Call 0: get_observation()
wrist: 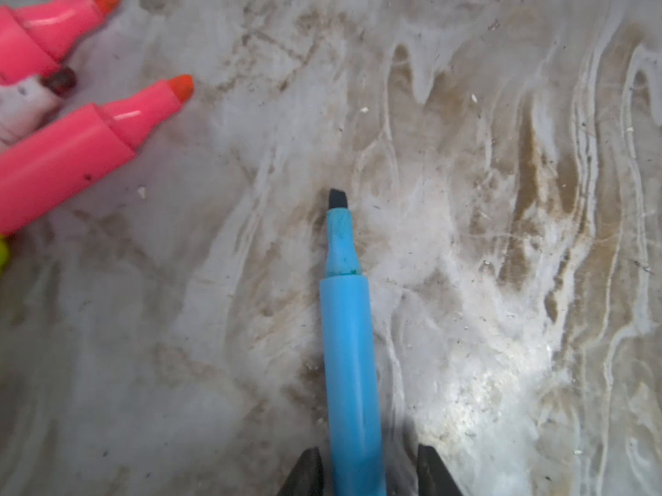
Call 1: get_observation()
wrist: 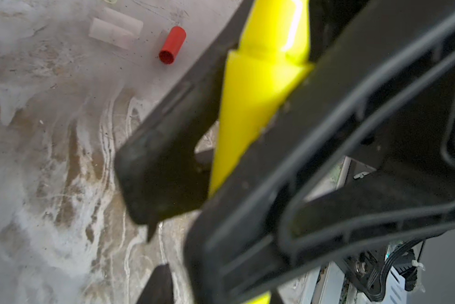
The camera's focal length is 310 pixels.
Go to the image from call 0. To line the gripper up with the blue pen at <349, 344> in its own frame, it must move 4 cm up.
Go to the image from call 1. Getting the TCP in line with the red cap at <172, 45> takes 3 cm to the left and 0 cm up.
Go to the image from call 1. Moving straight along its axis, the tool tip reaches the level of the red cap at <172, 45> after 23 cm.
